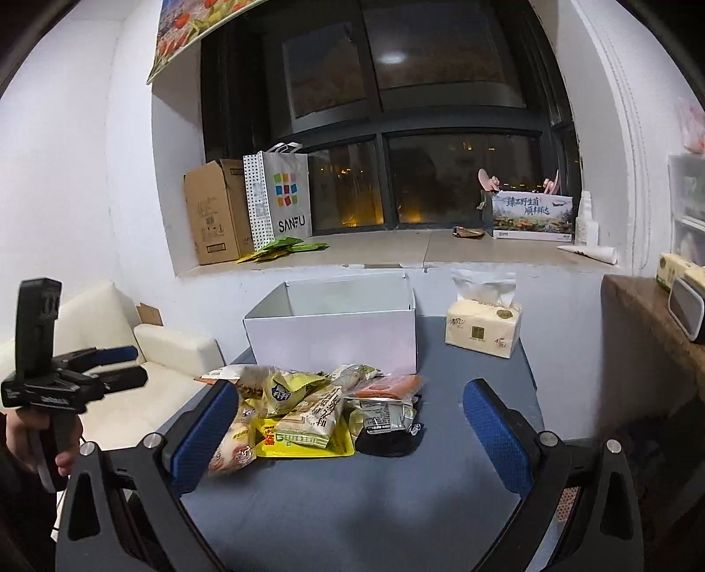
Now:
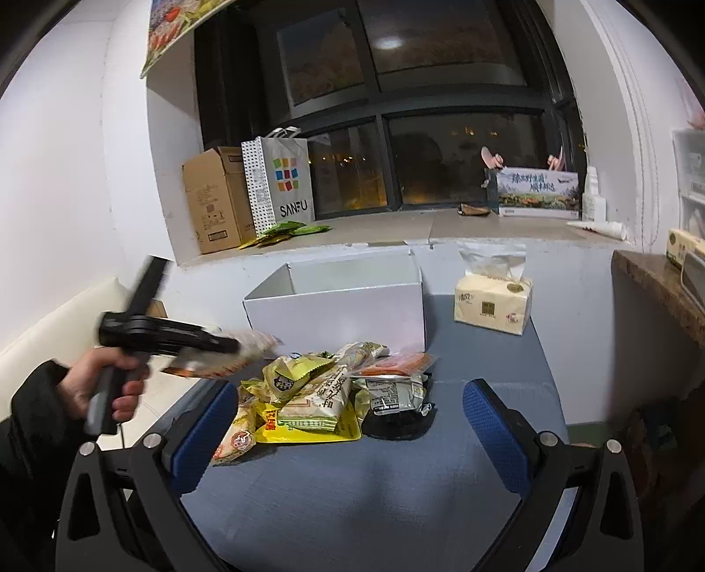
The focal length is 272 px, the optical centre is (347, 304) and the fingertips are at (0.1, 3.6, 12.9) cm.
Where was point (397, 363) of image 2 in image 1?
[389, 386]
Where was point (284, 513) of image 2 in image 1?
[281, 522]
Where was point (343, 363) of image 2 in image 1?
[338, 384]
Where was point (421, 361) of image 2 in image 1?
[412, 385]
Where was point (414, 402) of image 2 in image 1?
[405, 422]
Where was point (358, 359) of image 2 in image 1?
[352, 381]
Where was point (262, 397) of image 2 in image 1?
[260, 411]
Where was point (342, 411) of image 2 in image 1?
[335, 429]
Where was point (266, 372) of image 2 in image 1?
[264, 384]
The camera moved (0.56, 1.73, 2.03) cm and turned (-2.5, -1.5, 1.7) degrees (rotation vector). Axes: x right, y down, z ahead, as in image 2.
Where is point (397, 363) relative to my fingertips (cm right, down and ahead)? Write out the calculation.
Match in image 1: (389, 386)
Lens distortion: small
With the camera's turn undone = (389, 386) rotated by (2.5, 1.5, -1.7) degrees = (398, 372)
Disparity in y = 372 − 363 = 9 px, too small to triangulate
Depth by eye ≈ 30.4 cm
Right of the camera ≈ 5.7 cm
Down from the camera ≈ 6.9 cm
Offset = (right, down, depth) − fingertips = (5.7, 6.9, 30.4) − (0.1, 3.6, 12.9) = (5.6, 3.3, 17.5) cm
Would closing now pinch that exact spot? no
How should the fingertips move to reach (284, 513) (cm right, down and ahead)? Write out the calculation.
Match in image 1: (281, 522)
Lens distortion: too large to triangulate
Depth by eye ≈ 20.4 cm
Right of the camera ≈ -6.2 cm
Down from the camera ≈ 20.7 cm
Offset = (right, down, depth) − fingertips = (-6.2, 20.7, 20.4) − (0.1, 3.6, 12.9) = (-6.3, 17.1, 7.5) cm
Would closing now pinch that exact spot? no
